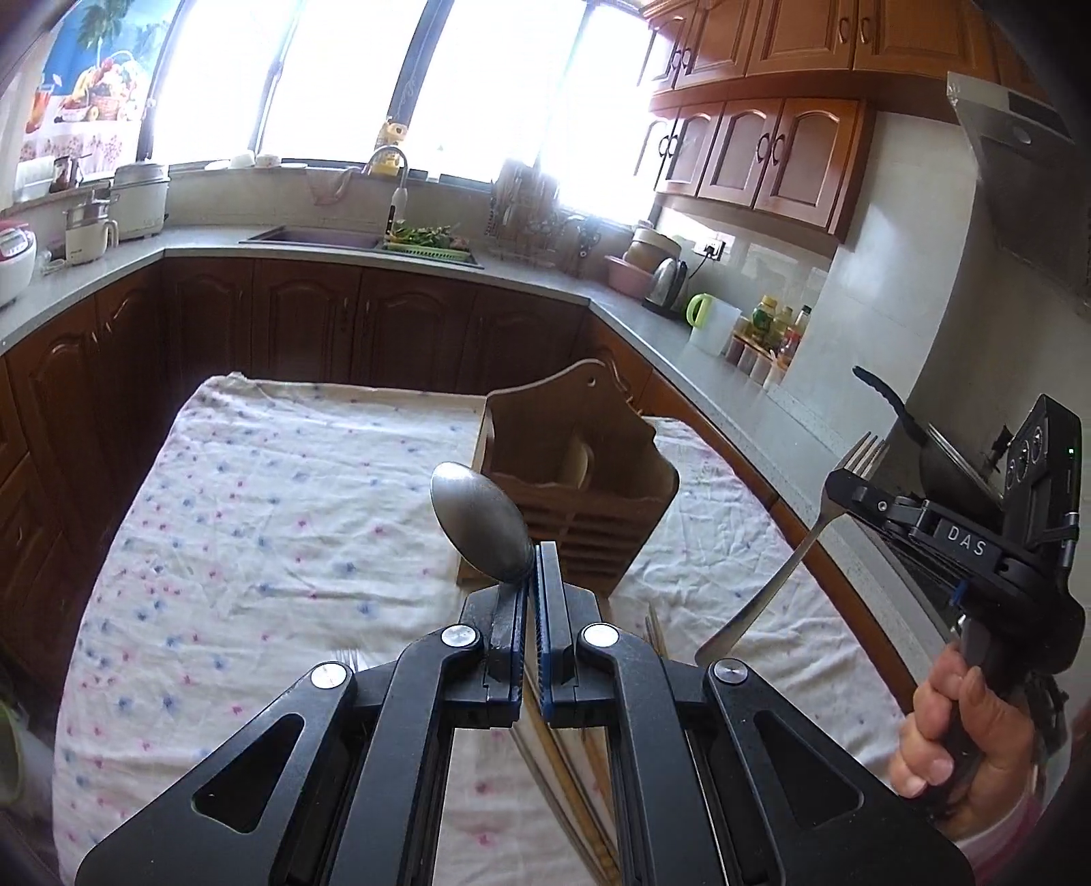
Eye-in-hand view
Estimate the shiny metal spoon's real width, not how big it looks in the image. 1.9 centimetres
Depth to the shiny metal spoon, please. 10.5 centimetres
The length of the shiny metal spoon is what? 3.9 centimetres
